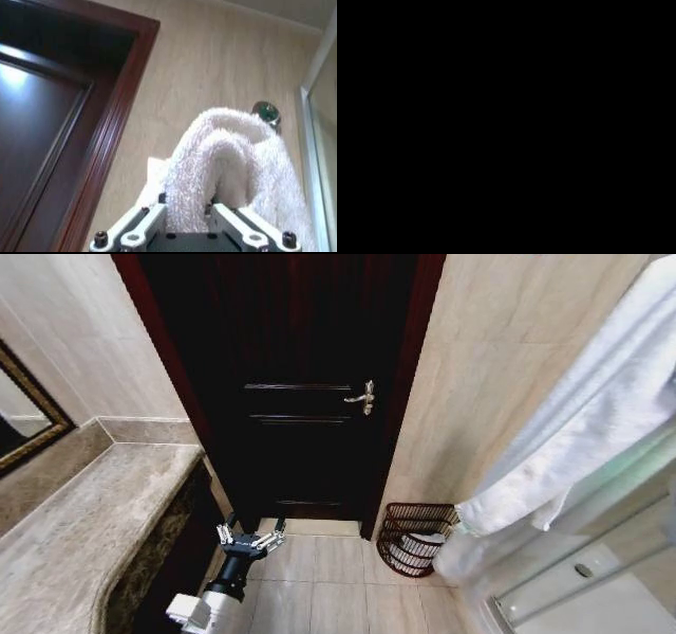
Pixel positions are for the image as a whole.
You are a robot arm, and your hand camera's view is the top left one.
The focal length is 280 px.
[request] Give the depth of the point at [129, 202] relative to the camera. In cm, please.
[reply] about 66.7 centimetres
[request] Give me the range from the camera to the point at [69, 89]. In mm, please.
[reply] about 995 millimetres
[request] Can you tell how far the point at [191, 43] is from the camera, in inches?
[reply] about 40.4 inches
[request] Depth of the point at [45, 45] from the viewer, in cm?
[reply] about 108.3 centimetres
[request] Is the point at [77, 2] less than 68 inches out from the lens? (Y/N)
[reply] Y
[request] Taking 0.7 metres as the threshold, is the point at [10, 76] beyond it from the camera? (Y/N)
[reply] Y
